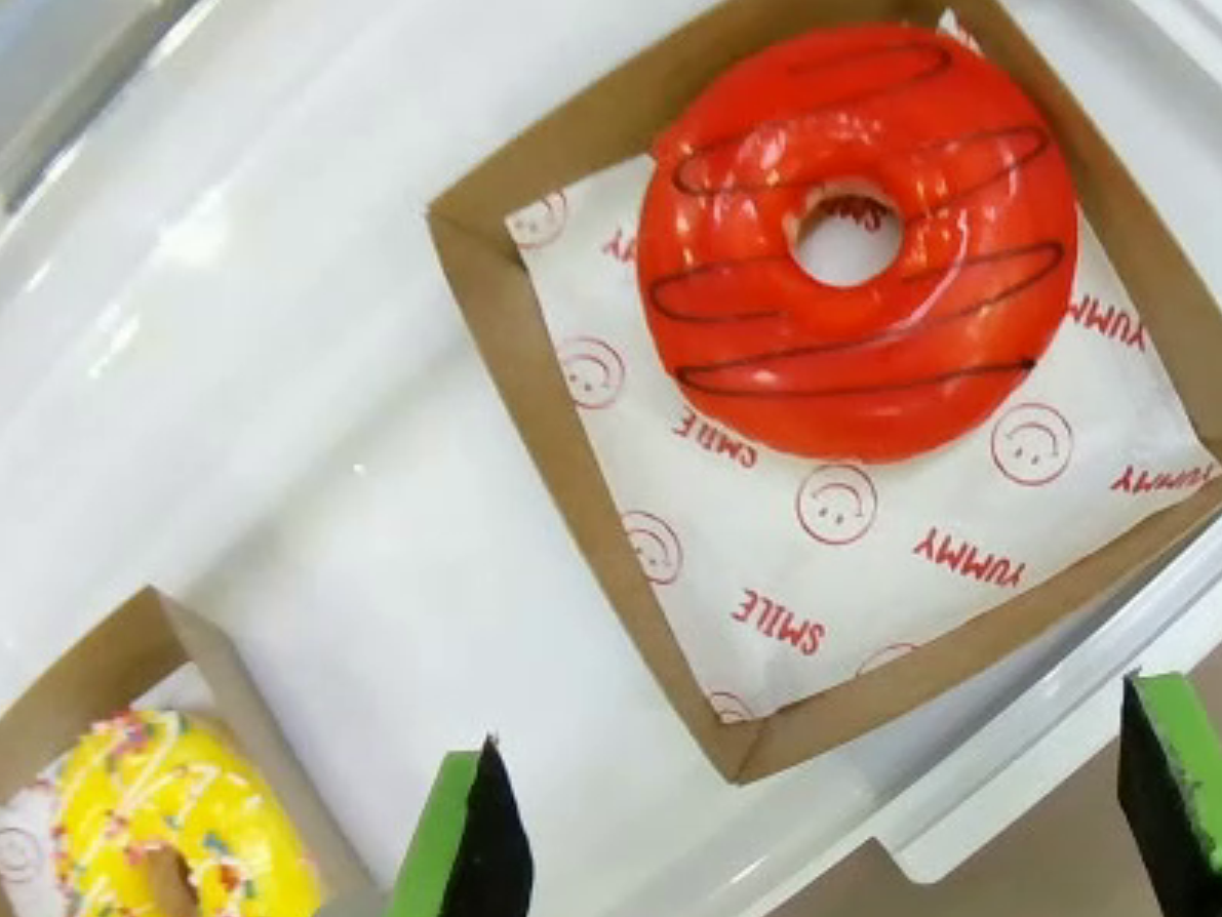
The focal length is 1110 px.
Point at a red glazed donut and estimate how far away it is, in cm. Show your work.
Location: (881, 367)
Endpoints: (638, 243), (1075, 243)
Apparent size = 1075 - 638 = 437 px
True size ≈ 8.8 cm
Distance from the camera = focal length × true size / apparent size = 1110 × 8.8 / 437 = 22.4 cm
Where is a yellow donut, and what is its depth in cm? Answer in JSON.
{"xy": [158, 795], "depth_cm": 22.7}
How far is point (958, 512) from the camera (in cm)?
23.3
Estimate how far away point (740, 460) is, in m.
0.241
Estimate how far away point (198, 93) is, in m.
0.289
